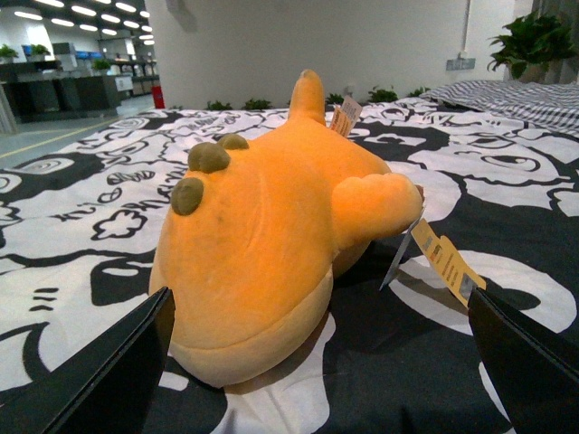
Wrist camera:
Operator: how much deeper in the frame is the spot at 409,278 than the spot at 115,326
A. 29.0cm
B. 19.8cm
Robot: B
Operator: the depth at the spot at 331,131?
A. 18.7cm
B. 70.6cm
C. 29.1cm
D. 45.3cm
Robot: C
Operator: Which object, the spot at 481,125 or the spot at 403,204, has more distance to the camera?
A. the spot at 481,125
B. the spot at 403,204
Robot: A
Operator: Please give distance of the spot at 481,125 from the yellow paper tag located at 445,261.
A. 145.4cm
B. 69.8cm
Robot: B
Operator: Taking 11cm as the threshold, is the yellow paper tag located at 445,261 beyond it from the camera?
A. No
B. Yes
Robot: B
